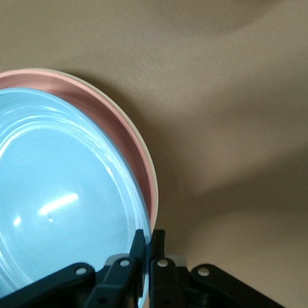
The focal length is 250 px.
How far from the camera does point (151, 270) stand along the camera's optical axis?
0.113m

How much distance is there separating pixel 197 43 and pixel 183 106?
4.8 cm

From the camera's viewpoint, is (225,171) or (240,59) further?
(225,171)

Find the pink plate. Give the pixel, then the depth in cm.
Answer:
[124,131], 18.9 cm

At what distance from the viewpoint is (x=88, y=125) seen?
134mm

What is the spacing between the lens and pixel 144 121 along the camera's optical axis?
0.691 ft

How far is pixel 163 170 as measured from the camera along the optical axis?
0.709 ft

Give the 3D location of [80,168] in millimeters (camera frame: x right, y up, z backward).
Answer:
(-43, -8, -148)

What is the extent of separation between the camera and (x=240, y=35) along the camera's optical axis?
0.178m

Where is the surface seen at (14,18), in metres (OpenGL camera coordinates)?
(-0.119, 0.117, -0.219)

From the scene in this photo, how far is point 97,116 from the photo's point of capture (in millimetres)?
178

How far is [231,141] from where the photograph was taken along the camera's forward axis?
0.645ft

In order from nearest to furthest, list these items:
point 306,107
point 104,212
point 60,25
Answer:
point 104,212
point 306,107
point 60,25

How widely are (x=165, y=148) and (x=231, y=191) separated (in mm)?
66

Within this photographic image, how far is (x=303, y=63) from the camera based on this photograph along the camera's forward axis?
0.171 m

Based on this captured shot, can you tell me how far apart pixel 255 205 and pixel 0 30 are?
0.879ft

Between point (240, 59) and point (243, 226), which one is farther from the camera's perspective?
point (243, 226)

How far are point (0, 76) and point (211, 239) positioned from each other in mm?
230

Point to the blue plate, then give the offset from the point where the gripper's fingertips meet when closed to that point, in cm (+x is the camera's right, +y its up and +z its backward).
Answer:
(43, 200), offset (-6.6, 3.2, 0.8)
